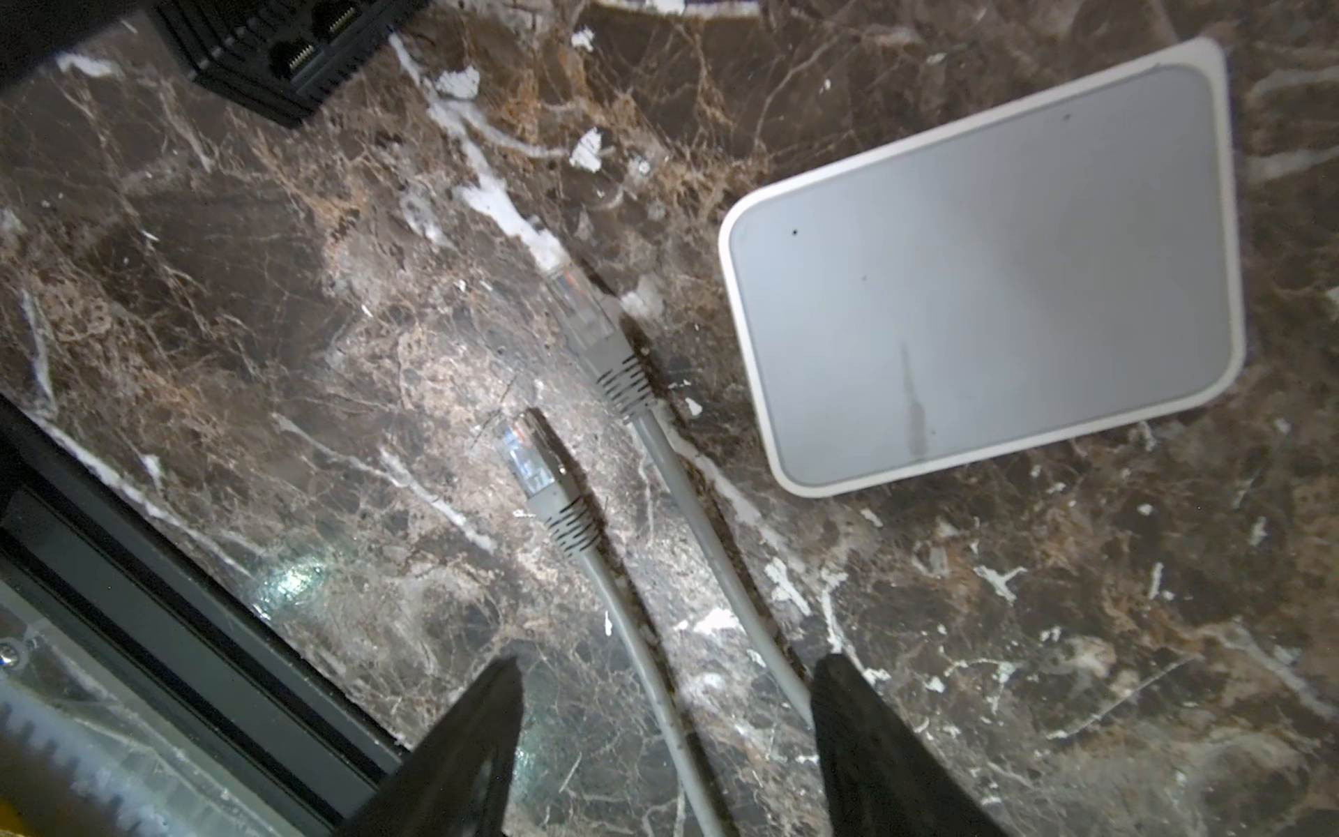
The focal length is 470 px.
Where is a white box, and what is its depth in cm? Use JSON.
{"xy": [978, 290], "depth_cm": 10.6}
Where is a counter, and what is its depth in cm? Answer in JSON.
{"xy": [217, 347], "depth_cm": 15.0}
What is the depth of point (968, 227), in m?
0.104
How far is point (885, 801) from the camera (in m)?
0.065
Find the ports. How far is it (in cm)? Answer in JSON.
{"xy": [304, 51], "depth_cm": 11.9}
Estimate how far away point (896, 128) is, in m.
0.120
